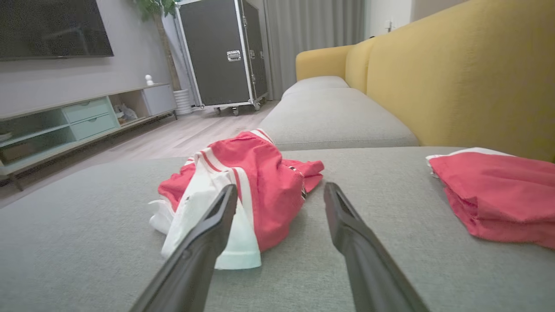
The distance between the lens and the spot at pixel (113, 246) is 26.2cm.
In this image, the depth of the spot at pixel (243, 206) is roughly 21.0cm.
The straight-line distance between the spot at pixel (242, 93) and the spot at pixel (267, 244) is 270.2cm.
From the spot at pixel (113, 246) to the spot at pixel (449, 190) it is 42.5cm.
Looking through the camera, the spot at pixel (398, 104) is about 84.9cm away.
From the lens, the spot at pixel (267, 244) is about 21.6cm away.
From the camera's viewpoint, the closer of the spot at pixel (242, 93) and the spot at pixel (290, 108) is the spot at pixel (290, 108).
